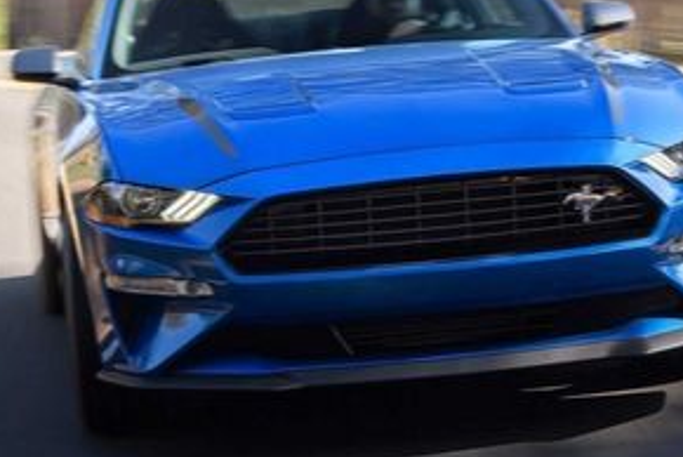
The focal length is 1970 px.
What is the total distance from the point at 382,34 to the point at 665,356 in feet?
5.97

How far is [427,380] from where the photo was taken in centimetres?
545

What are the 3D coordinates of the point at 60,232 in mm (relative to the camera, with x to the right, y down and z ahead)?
(-992, 13, 6926)

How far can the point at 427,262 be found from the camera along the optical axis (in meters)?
5.42

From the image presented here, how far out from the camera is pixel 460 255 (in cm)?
546

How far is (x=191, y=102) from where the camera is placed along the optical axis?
20.3 feet

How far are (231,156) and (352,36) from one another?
1.78 meters

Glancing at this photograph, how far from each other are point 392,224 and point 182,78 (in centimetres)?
147

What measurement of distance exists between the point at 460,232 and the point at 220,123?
0.85 metres

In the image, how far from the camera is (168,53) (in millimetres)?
7253

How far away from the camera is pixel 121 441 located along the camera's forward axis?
6018mm

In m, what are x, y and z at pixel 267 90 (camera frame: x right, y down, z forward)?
(-0.23, -0.44, 6.25)

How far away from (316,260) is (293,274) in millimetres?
83

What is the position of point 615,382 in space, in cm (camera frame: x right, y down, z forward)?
(83, 47, 606)

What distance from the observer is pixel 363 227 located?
5453 millimetres

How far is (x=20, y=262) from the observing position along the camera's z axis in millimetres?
9915

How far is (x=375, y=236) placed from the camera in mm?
5455

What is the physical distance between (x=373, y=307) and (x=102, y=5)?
9.13 ft
